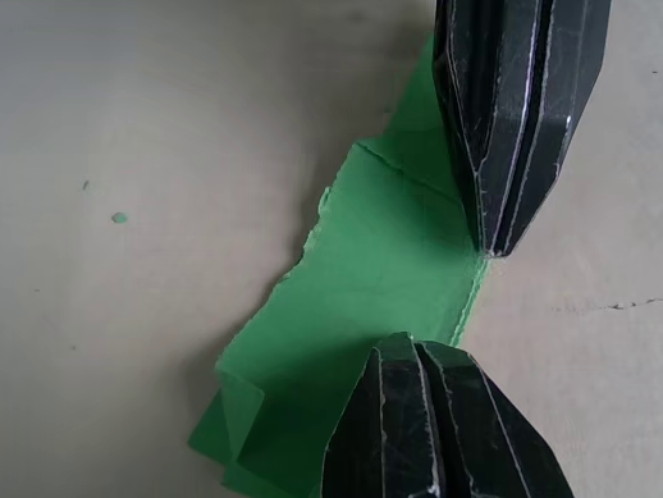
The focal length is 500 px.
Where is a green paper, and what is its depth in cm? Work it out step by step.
Position in the image: (389, 264)
Endpoints: (304, 252), (451, 343)
Apparent size = sqrt((451 - 304)^2 + (343 - 252)^2) = 173 px
True size ≈ 3.8 cm
Distance from the camera = focal length * true size / apparent size = 500 * 3.8 / 173 = 11.0 cm
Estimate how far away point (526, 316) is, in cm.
11.4
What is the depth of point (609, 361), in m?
0.112
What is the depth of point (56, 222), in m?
0.113
